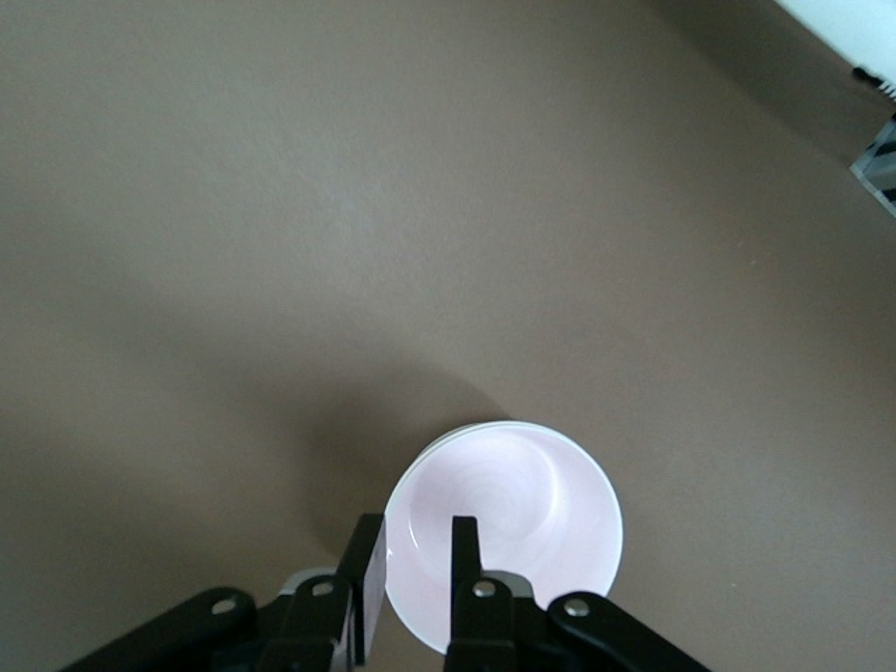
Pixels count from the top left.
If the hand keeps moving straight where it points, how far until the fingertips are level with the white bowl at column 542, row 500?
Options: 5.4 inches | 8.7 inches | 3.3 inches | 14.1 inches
5.4 inches
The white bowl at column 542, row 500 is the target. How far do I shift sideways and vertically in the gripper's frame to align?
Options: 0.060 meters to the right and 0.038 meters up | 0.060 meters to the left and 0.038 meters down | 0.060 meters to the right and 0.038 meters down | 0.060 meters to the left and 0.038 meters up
0.060 meters to the right and 0.038 meters down
